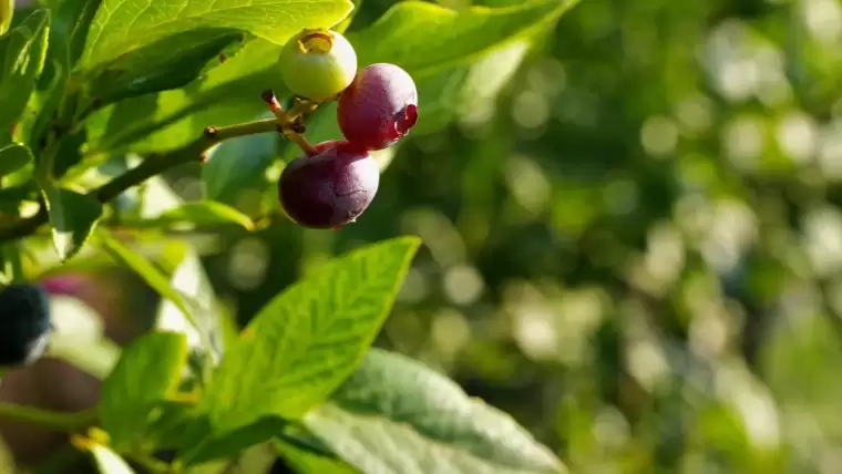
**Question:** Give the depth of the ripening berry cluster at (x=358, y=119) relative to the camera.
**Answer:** Approximately 21.0 cm

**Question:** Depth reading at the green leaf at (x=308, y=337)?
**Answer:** Approximately 26.7 cm

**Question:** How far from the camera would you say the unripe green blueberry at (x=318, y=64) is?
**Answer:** Approximately 20.5 cm

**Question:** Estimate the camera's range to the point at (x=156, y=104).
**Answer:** Approximately 24.1 cm

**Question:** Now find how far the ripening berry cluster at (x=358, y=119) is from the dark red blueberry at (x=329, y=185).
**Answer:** Approximately 1.1 cm

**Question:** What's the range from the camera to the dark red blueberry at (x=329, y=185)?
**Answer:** Approximately 21.6 cm

